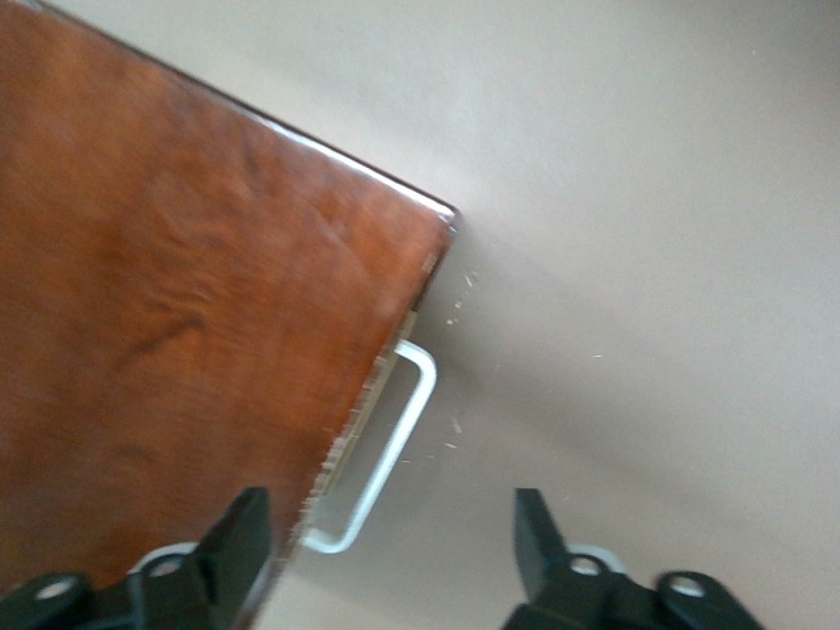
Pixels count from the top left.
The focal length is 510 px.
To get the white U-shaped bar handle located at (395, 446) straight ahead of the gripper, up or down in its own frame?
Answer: down
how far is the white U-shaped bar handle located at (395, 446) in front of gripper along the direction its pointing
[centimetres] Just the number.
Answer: 33
